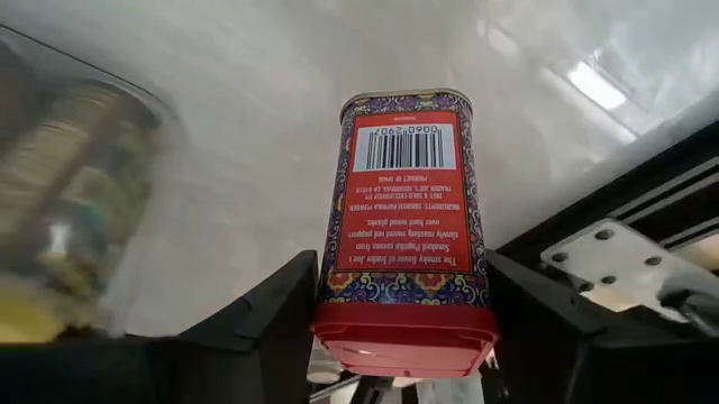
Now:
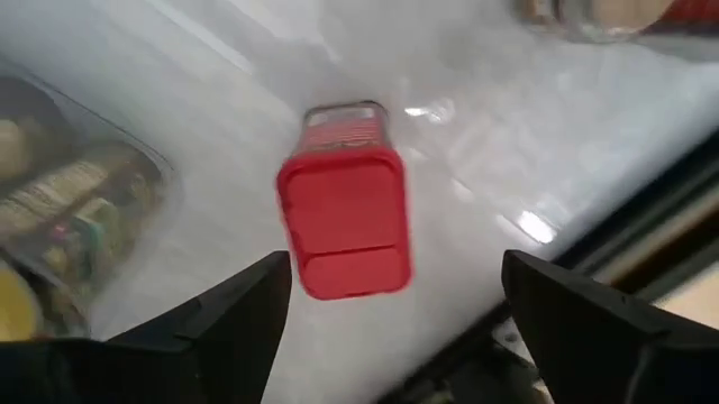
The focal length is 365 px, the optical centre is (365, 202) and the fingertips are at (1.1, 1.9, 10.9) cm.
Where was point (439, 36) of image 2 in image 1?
out of view
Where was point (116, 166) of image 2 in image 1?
[97, 120]
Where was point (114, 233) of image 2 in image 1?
[116, 199]
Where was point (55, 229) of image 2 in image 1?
[41, 222]
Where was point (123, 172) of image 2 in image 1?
[107, 125]
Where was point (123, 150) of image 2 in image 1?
[101, 96]
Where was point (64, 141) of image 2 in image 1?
[23, 86]
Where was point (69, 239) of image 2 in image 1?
[62, 233]
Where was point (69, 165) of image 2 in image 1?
[38, 129]
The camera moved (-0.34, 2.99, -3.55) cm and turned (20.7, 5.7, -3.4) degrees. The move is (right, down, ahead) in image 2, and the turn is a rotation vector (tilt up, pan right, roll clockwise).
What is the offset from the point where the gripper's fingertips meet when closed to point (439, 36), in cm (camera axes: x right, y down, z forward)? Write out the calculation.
Same point in image 1: out of view, so can't triangulate
Estimated depth ≈ 18.6 cm
Right of the camera = (x − centre x) × depth / focal length = (439 − 365) × 18.6 / 365 = 3.8 cm
Down from the camera = (y − centre y) × depth / focal length = (36 − 202) × 18.6 / 365 = -8.5 cm
From the fingertips = (right, down, depth) − fingertips = (3.8, -8.5, 18.6) − (1.1, 1.9, 10.9) = (2.7, -10.4, 7.7) cm
Is that point where the fingertips would close? no
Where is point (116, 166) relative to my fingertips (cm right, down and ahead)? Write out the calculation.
Same point in image 1: (97, 120)
Lens distortion: small
Without the rotation = (97, 120) rotated by (-20.7, -5.7, 3.4) degrees = (46, 235)
Disparity in x = 46 − 116 = -70 px
Pixels from centre = 46 − 365 = -319 px
Depth = (focal length × move right − pixels from centre × move ahead) / disparity = (365 × (-0.34) − (-319) × (-3.55)) / (-70) = (-124.1 − 1132.45) / (-70) = -1256.55 / (-70) = 18.0 cm
Right of the camera ≈ -12.5 cm
Down from the camera ≈ -1.8 cm
From the fingertips = (right, down, depth) − fingertips = (-12.5, -1.8, 18.0) − (1.1, 1.9, 10.9) = (-13.6, -3.7, 7.1) cm
Is that point where the fingertips would close? no
